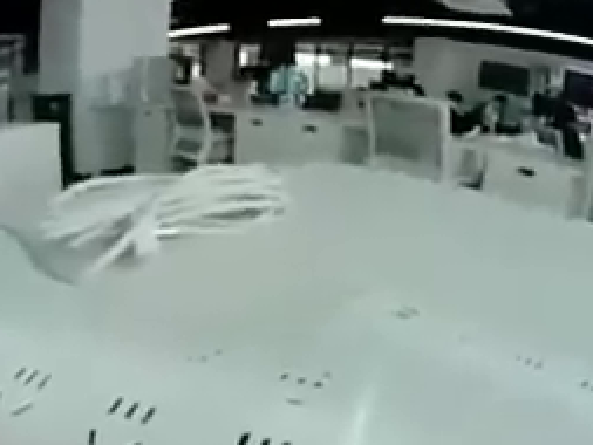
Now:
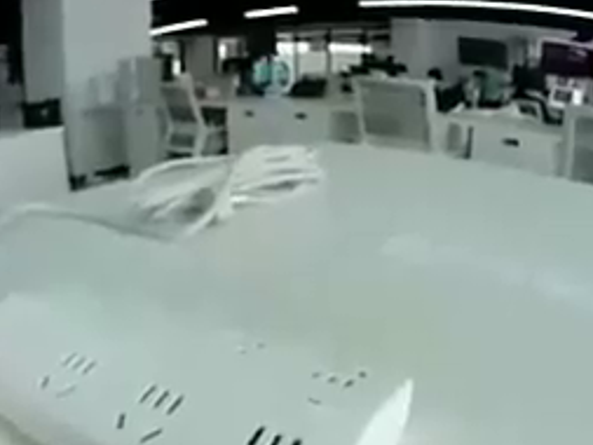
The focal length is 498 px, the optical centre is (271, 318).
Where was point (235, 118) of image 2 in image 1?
[243, 126]
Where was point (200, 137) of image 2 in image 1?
[206, 143]
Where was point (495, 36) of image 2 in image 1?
[518, 61]
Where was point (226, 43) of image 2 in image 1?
[247, 50]
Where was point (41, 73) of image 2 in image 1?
[54, 66]
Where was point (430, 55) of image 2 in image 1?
[451, 76]
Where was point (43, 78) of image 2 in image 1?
[56, 71]
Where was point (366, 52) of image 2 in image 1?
[387, 69]
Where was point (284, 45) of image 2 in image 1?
[305, 56]
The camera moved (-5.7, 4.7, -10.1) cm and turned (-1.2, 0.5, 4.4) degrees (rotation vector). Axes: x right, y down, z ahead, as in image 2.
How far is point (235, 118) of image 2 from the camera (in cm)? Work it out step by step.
Match in image 1: (243, 126)
Lens distortion: too large to triangulate
Estimated depth ~ 297.3 cm
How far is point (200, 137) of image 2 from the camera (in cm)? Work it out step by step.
Match in image 1: (206, 143)
Lens distortion: too large to triangulate
Estimated depth ~ 311.2 cm
